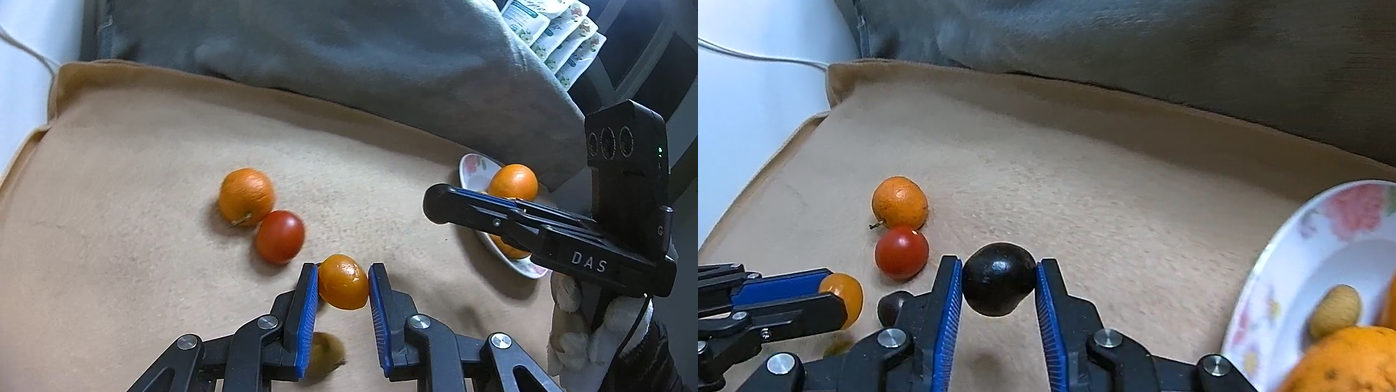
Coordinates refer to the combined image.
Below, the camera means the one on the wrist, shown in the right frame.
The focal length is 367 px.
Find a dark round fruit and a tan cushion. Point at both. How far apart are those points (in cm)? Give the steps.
Dark round fruit: pixel (997, 287), depth: about 11.8 cm
Tan cushion: pixel (1110, 182), depth: about 19.9 cm
Difference in the image plane: about 7.3 cm
Depth difference = 19.9 - 11.8 = 8.1 cm
Distance = sqrt(difference in the image plane^2 + depth difference^2) = sqrt(7.3^2 + 8.1^2) = 10.9 cm
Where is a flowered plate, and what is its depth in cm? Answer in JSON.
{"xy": [1282, 271], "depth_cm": 11.2}
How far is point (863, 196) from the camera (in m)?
0.27
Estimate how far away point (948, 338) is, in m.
0.09
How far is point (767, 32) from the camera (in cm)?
30.8
